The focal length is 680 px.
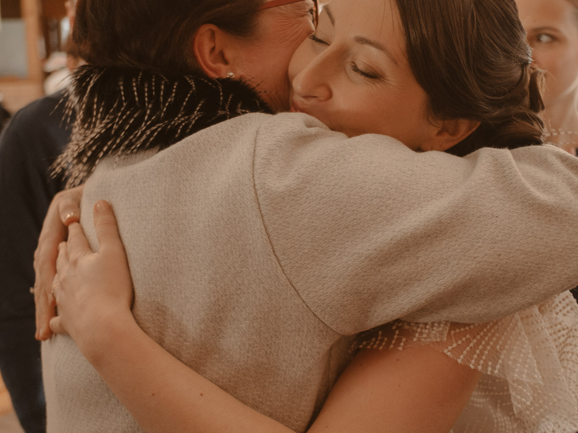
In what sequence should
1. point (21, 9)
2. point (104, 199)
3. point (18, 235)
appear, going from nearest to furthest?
1. point (104, 199)
2. point (18, 235)
3. point (21, 9)

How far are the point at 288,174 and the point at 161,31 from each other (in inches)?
12.6

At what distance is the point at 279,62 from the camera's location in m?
1.01

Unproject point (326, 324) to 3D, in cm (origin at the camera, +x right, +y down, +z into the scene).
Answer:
(4, 11, 69)

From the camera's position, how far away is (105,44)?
893 millimetres

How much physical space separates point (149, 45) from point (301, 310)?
0.42 meters

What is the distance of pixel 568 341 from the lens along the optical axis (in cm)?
93

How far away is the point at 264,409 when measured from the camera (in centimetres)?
74

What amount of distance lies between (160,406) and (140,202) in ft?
0.74

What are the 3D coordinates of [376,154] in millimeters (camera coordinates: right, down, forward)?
(90, -64, 699)

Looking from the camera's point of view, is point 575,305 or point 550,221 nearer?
point 550,221

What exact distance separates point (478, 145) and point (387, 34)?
0.77ft

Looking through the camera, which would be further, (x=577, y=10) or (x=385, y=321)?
(x=577, y=10)

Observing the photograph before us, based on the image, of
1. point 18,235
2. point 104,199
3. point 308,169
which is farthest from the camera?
point 18,235

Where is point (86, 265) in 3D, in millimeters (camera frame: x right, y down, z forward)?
(-242, 59, 814)

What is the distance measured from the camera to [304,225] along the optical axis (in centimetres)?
66

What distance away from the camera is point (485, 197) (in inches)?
26.1

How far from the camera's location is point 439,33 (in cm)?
86

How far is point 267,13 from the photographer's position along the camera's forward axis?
967 millimetres

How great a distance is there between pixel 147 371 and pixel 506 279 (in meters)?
0.38

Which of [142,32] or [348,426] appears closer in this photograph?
[348,426]

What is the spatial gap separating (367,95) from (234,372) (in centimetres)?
40

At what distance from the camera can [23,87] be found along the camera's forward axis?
11.7m
